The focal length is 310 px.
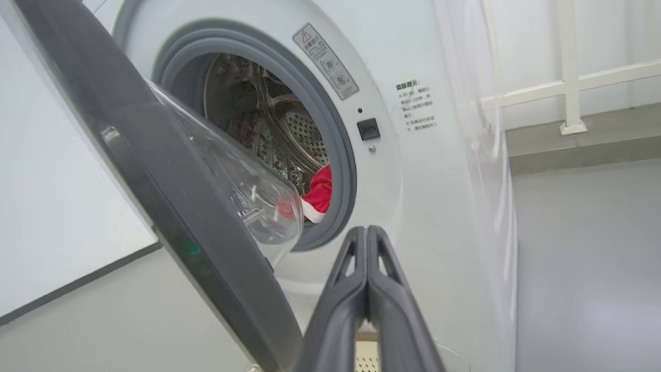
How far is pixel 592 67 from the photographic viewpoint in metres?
0.98

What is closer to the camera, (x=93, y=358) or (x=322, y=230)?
(x=322, y=230)

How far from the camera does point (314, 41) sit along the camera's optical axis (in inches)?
13.06

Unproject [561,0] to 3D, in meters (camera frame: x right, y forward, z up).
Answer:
(0.694, 0.905, 0.563)

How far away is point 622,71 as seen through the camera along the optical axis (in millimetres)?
901

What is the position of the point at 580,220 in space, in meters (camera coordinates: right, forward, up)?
(0.643, 0.741, -0.087)

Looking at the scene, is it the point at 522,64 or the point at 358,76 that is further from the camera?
the point at 522,64

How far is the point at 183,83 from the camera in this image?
0.48m

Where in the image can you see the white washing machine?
(432, 166)

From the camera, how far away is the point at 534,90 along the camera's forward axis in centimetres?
105.6

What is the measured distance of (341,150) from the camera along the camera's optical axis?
14.78 inches

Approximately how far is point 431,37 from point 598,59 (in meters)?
1.10

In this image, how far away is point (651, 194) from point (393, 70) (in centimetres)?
88.5

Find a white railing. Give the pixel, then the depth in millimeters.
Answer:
(569, 77), 977 millimeters

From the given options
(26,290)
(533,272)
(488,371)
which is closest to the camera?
(488,371)

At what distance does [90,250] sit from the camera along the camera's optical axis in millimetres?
1756

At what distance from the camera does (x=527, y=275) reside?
65.7 centimetres

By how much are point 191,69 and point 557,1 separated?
1.07 m

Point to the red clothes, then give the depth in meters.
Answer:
[321, 193], 0.530 meters

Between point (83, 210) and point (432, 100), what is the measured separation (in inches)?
80.94
